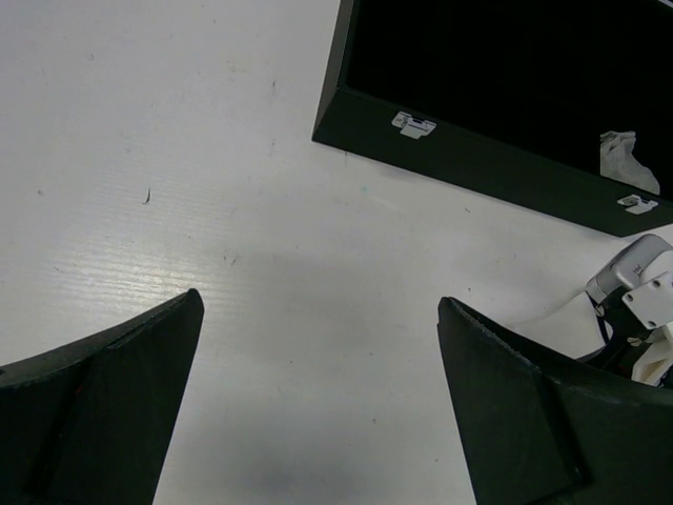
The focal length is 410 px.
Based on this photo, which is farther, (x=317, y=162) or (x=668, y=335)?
(x=317, y=162)

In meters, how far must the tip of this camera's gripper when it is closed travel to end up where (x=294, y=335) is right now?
0.176

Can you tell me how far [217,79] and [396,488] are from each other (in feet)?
1.182

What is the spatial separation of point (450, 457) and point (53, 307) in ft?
1.040

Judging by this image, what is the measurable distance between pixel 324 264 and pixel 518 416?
259 millimetres

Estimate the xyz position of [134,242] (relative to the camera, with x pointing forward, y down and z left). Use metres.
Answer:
(0.298, -0.009, 0.146)

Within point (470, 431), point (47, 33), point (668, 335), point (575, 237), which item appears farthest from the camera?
point (575, 237)

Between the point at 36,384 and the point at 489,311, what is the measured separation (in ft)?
1.181

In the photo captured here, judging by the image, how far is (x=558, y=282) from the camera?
15.84 inches

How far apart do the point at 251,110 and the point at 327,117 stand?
7.3cm

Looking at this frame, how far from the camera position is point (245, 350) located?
0.304 meters

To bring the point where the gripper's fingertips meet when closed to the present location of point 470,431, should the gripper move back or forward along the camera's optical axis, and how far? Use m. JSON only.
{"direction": "back", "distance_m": 0.036}

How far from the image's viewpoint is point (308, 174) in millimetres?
350

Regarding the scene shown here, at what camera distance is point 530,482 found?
0.258 ft

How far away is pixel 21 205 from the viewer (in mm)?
282

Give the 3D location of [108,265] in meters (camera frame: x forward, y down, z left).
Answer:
(0.290, 0.007, 0.160)

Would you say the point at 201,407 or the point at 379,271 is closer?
the point at 201,407

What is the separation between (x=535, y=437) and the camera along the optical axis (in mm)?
76

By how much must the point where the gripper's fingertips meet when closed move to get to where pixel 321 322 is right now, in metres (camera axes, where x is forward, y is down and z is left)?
(0.176, 0.035, 0.005)

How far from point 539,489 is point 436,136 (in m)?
0.280

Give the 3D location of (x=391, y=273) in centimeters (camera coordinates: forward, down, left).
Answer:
(35.2, 1.5, -4.8)

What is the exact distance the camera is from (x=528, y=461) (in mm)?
79

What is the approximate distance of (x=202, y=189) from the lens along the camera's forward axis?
32.1cm

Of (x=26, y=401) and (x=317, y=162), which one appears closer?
(x=26, y=401)

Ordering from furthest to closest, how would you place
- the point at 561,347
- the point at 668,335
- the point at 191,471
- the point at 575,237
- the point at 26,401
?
the point at 575,237 → the point at 561,347 → the point at 191,471 → the point at 668,335 → the point at 26,401

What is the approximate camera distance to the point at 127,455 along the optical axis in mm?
98

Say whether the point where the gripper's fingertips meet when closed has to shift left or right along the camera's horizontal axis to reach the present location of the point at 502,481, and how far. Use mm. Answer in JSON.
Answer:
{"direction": "right", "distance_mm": 43}
